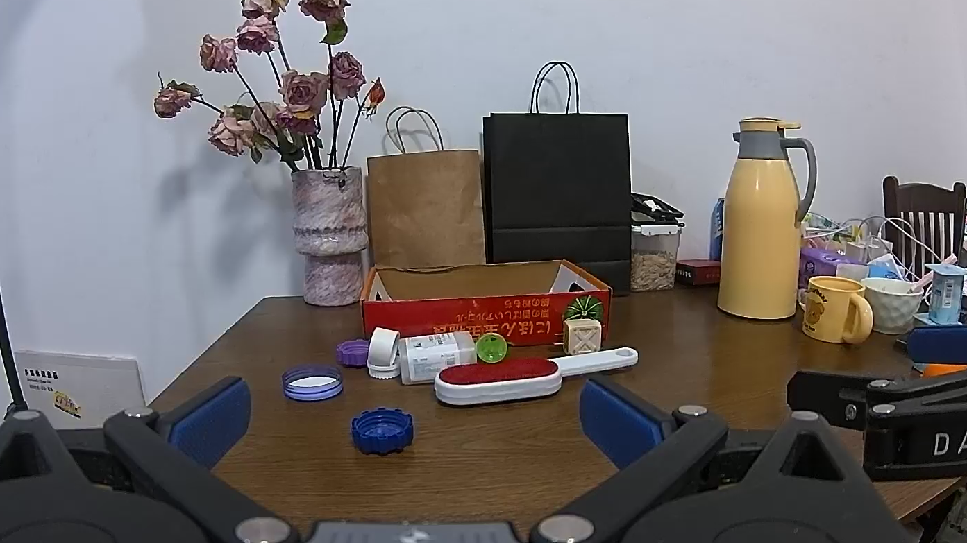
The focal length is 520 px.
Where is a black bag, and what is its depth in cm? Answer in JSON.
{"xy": [556, 176], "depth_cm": 88.1}
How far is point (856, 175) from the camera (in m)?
0.98
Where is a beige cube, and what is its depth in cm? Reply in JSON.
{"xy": [579, 333], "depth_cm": 62.0}
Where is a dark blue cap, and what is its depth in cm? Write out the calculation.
Pixel: (382, 430)
Opposite edges: (351, 431), (413, 431)
Size in pixels = 413 - 351 = 62 px
Physical size ≈ 5.3 cm
Distance = focal length × physical size / size in pixels = 520 × 5.3 / 62 = 44.5 cm
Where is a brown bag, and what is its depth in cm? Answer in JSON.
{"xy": [425, 198], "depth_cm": 93.6}
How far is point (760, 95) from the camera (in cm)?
95.1
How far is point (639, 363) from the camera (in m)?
0.58
